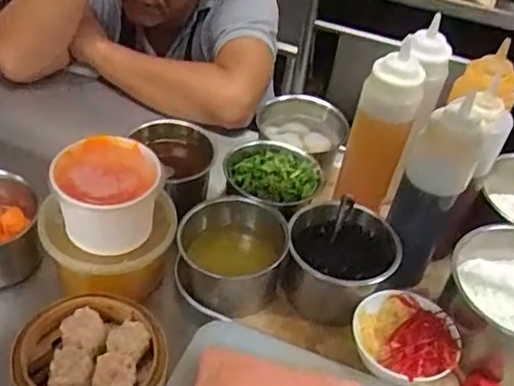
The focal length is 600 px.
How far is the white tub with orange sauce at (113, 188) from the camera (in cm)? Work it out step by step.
Edges: (106, 135), (106, 256)
Physical size ≈ 12.9 cm
Size in the image = 256 − 135 = 121 px
Depth = focal length × physical size / size in the image = 600 × 12.9 / 121 = 64.0 cm
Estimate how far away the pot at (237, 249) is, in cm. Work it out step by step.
Edges: (232, 195), (232, 318)
Physical size ≈ 14.1 cm
Size in the image = 318 − 195 = 123 px
Depth = focal length × physical size / size in the image = 600 × 14.1 / 123 = 68.8 cm
